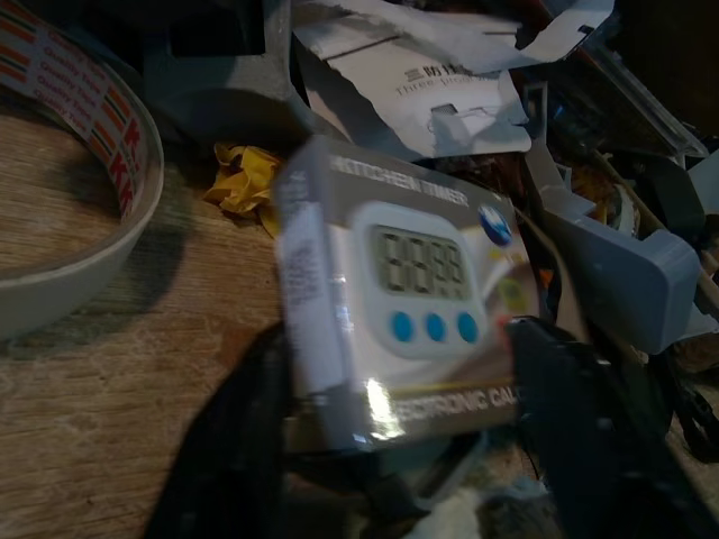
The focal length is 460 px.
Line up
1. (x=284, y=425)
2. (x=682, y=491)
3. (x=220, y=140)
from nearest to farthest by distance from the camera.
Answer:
(x=682, y=491), (x=284, y=425), (x=220, y=140)

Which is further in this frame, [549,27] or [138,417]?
[549,27]

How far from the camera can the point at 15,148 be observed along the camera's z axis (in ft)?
0.394

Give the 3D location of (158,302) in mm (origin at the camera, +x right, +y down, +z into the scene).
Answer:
(-54, 9, 119)

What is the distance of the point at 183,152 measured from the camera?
154 mm

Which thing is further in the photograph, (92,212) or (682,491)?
(92,212)

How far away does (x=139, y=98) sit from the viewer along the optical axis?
134 millimetres

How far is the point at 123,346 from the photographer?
10.8 centimetres

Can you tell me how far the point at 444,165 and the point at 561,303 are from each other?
6.7 cm

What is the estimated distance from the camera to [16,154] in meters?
0.119

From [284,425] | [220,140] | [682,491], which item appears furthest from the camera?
[220,140]

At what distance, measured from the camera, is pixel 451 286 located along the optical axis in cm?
12.5

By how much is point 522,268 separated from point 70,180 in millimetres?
142

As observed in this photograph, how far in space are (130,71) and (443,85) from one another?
4.13 inches

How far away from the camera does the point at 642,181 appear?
0.345m

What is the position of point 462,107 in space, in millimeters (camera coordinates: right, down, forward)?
(37, -61, 172)

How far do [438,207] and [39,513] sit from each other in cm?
11.8

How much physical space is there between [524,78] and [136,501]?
0.225 metres

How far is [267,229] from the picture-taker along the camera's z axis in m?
0.154

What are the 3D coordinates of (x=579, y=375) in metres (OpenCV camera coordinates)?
(0.039, 0.019, 0.082)

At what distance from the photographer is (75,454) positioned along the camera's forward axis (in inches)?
3.61

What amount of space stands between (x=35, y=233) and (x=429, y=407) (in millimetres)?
104
